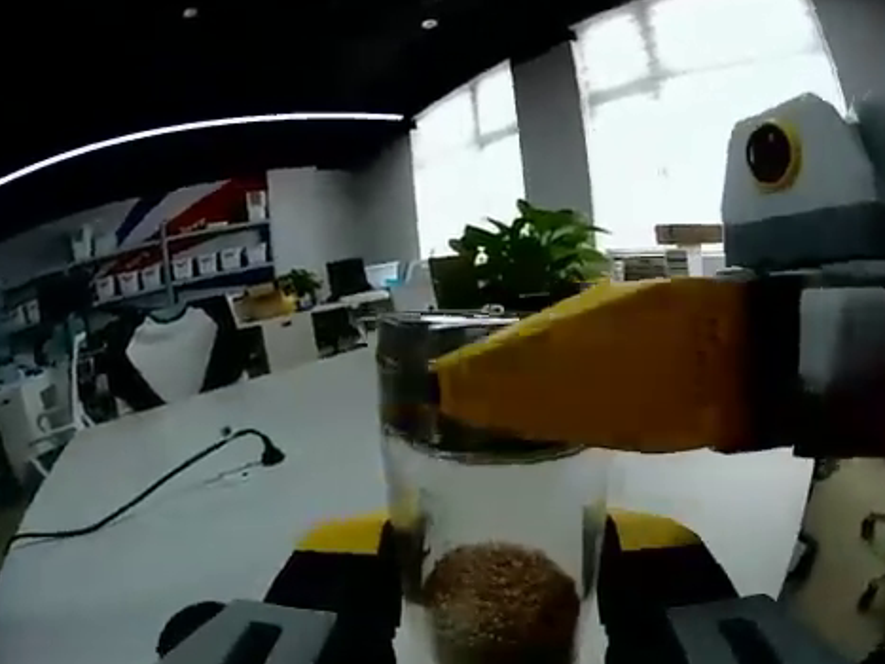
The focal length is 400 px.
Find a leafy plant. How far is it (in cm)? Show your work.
Pixel: (518, 253)
Opposite edges: (476, 281), (592, 225)
Size in the image = √((592 − 476)² + (281 − 225)²) = 129 px
True size ≈ 31.8 cm
Distance = focal length × true size / size in the image = 400 × 31.8 / 129 = 98.6 cm
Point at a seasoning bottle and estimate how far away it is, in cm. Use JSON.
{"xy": [493, 543], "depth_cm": 7.8}
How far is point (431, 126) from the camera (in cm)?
380.4
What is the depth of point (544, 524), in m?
0.078
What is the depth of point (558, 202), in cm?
282.7
